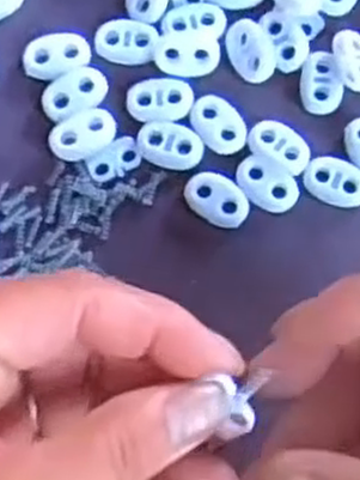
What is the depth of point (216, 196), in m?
0.30
